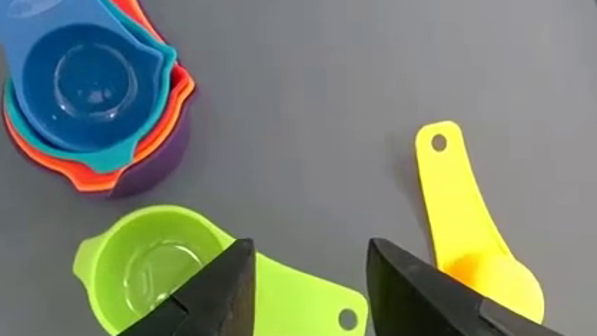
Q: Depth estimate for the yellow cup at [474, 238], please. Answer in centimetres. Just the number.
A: 26.4
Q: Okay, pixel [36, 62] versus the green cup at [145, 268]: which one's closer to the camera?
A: pixel [36, 62]
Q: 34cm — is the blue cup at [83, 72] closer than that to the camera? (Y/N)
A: Y
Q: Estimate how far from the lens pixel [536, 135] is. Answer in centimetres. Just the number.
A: 29.6
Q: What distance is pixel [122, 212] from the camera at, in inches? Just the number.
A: 9.8
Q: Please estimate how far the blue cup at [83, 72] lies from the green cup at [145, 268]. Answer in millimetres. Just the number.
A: 99
